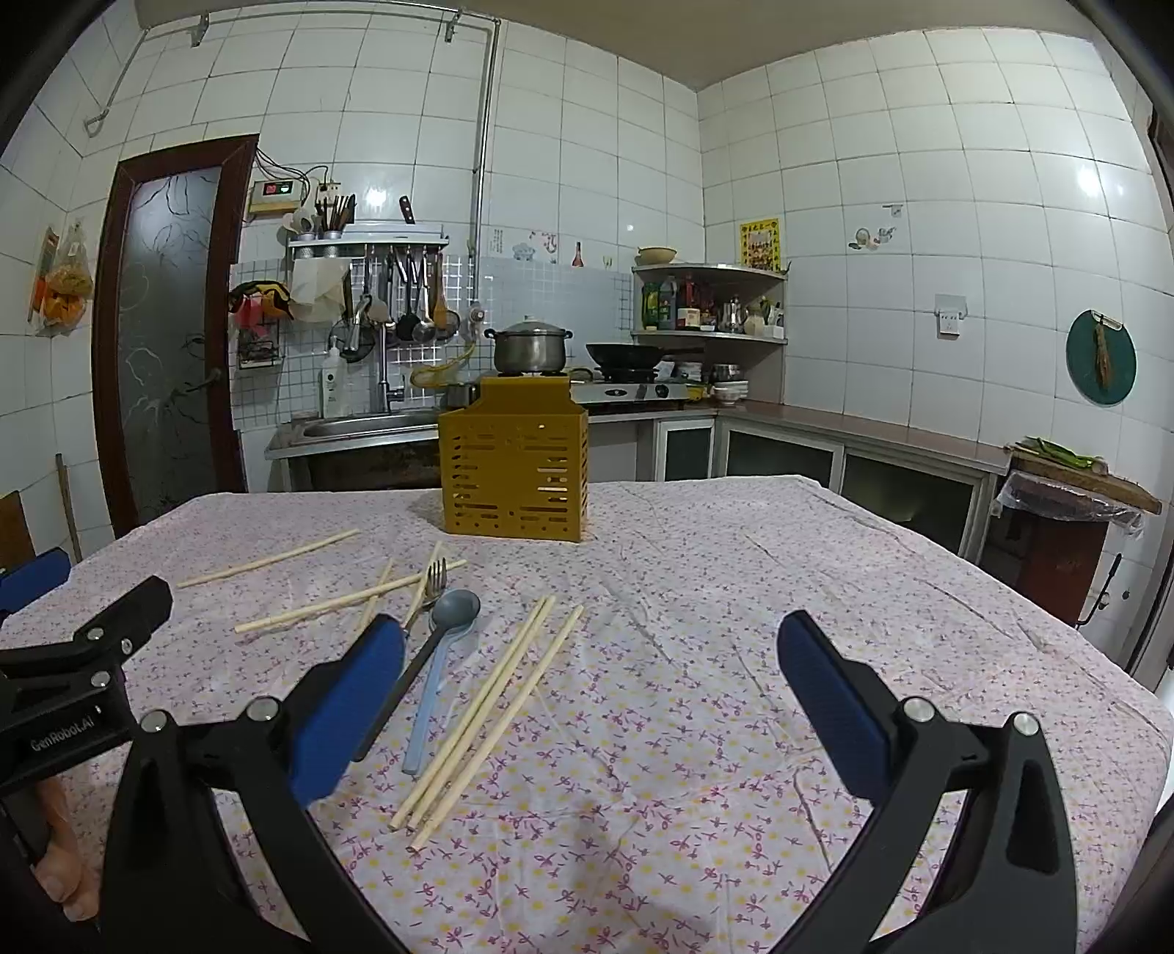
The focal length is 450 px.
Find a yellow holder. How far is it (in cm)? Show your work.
Pixel: (513, 470)
Edge pixels: (439, 459), (587, 459)
Apparent size = 587 - 439 = 148 px
Actual size ≈ 15.6 cm
Depth = focal length * actual size / apparent size = 450 * 15.6 / 148 = 47.4 cm
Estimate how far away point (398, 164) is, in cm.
129.7
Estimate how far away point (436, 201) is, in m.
1.43
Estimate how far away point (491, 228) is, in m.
1.58
